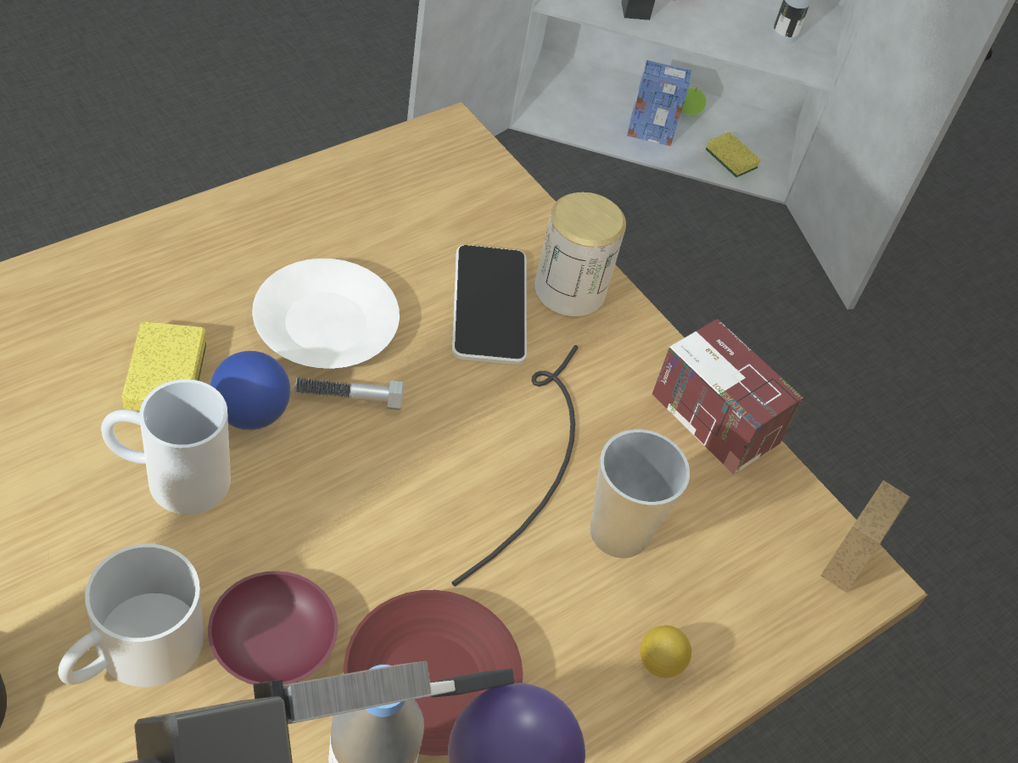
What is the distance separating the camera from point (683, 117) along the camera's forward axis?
9.224 feet

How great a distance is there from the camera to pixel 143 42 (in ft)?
8.934

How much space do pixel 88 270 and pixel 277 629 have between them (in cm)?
43.6

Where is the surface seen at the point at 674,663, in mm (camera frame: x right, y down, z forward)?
(134, 229, 1050)

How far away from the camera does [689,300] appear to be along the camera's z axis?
2.480 m

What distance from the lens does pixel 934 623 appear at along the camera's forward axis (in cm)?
210.5

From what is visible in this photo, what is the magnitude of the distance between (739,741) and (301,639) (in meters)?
1.068

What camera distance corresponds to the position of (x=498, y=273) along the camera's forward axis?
4.356 ft

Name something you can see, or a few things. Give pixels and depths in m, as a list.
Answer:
- ball (665,651): 1.049 m

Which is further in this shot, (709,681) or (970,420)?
(970,420)

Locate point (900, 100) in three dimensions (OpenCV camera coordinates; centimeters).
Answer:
(68.3, -49.1, 226.1)

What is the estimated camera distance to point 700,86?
2865mm

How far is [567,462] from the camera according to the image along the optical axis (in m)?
1.196

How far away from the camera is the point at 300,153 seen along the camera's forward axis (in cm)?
258.2

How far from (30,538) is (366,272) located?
410 mm

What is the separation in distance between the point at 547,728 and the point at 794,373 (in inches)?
73.84

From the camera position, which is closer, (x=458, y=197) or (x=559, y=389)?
(x=559, y=389)

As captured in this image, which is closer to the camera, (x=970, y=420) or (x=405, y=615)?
(x=405, y=615)
